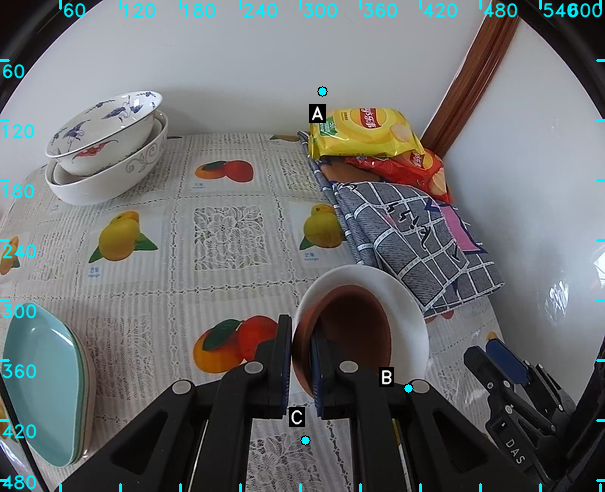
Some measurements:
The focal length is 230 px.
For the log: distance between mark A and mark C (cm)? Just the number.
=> 50.8
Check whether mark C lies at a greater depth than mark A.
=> no
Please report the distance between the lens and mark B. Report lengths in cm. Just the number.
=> 6.4
